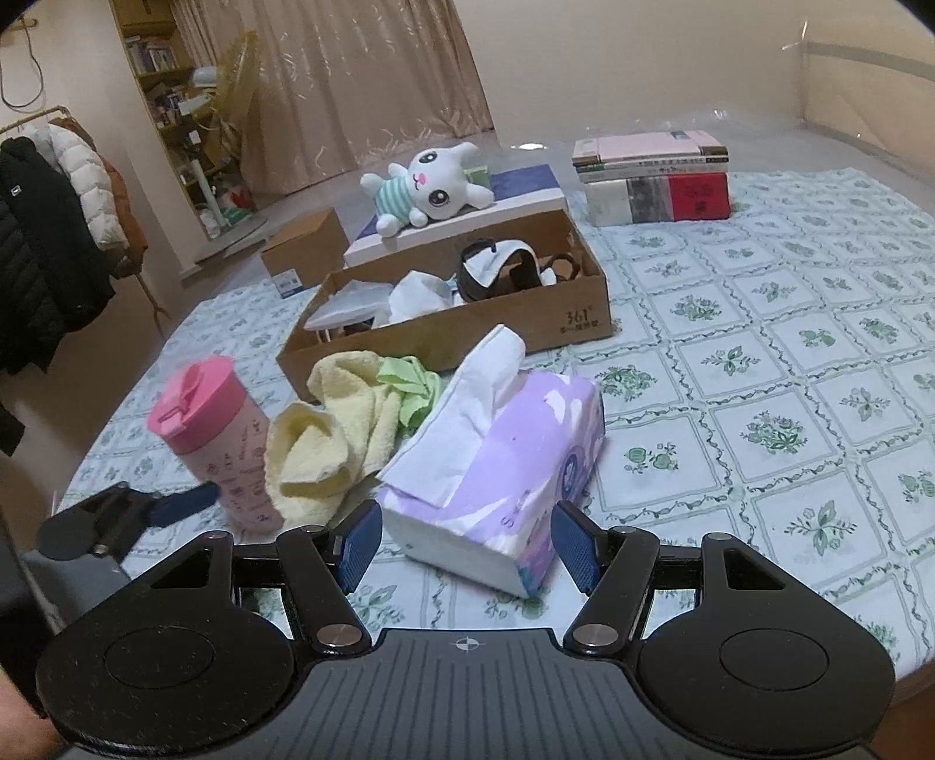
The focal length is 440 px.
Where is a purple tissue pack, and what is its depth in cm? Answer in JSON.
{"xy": [537, 455], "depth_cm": 23.8}
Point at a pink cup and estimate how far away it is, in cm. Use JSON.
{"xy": [205, 415], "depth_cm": 27.7}
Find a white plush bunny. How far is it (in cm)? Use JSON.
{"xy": [433, 188], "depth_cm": 59.1}
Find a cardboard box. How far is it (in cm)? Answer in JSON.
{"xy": [566, 312], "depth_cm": 38.3}
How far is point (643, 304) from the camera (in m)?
0.424
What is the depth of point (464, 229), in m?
0.618
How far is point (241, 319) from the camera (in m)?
0.753
